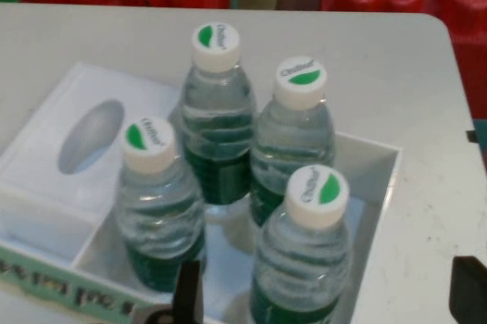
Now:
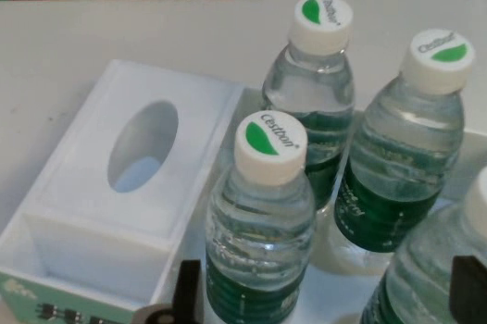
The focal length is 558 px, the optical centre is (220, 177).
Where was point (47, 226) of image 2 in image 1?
[4, 198]
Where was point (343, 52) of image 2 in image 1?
[238, 69]
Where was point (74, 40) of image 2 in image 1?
[62, 41]
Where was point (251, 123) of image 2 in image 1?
[132, 125]
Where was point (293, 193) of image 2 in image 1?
[169, 180]
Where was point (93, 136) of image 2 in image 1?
[52, 126]
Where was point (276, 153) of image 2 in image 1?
[146, 148]
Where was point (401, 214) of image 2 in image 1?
hidden
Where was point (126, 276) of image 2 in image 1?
[68, 243]
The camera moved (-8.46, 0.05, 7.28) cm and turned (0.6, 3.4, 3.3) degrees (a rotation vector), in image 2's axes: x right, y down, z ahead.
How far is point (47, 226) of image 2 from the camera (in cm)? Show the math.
Match in image 1: (4, 198)
Lens distortion: small
With the camera's turn undone = (4, 198) rotated by (-0.6, -3.4, -3.3) degrees = (-33, 218)
Shift in x = -33 - 47 = -80 px
Pixels from centre = -33 - 220 = -253 px
Depth = (focal length · move right - pixels from centre · move ahead) / shift = (558 · (-8.46) - (-253) · 7.28) / (-80) = (-4720.68 - (-1841.84)) / (-80) = -2878.84 / (-80) = 36.0 cm
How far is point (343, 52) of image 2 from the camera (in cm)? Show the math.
Match in image 1: (238, 69)
Lens distortion: small
With the camera's turn undone = (238, 69) rotated by (-0.6, -3.4, -3.3) degrees = (199, 75)
Shift in x = 199 - 343 = -144 px
Pixels from centre = 199 - 220 = -21 px
Depth = (focal length · move right - pixels from centre · move ahead) / shift = (558 · (-8.46) - (-21) · 7.28) / (-144) = (-4720.68 - (-152.88)) / (-144) = -4567.8 / (-144) = 31.7 cm
